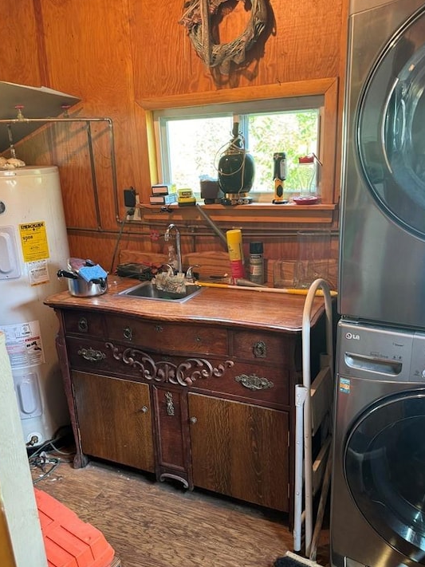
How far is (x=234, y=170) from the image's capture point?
2.24m

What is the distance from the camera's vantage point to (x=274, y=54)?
2.09 m

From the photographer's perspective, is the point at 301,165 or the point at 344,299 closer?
the point at 344,299

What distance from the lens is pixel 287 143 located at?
224 cm

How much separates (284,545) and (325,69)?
1957 millimetres

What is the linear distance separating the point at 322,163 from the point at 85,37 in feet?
4.64

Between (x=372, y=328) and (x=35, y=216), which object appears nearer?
(x=372, y=328)

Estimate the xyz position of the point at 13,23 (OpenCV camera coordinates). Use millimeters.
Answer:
(-1109, -1443, 2674)

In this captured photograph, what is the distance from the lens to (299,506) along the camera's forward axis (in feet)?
5.61

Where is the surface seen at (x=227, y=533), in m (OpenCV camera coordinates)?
(0.06, 1.04, 1.93)

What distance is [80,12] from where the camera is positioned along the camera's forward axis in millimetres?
2472

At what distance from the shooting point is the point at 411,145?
128 cm

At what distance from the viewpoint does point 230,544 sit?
1.88 m

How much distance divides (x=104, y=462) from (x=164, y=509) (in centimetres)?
50

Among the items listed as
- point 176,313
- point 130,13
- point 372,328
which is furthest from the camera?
point 130,13

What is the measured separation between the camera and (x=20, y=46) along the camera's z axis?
106 inches

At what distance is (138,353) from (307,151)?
1203 millimetres

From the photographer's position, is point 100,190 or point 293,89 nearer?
point 293,89

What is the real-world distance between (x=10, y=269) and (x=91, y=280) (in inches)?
19.4

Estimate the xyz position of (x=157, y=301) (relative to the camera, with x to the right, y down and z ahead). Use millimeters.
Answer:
(-244, 79, 2085)

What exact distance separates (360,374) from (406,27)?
0.95 m

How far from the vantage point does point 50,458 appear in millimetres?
2476

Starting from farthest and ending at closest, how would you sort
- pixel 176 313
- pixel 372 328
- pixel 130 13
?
pixel 130 13, pixel 176 313, pixel 372 328
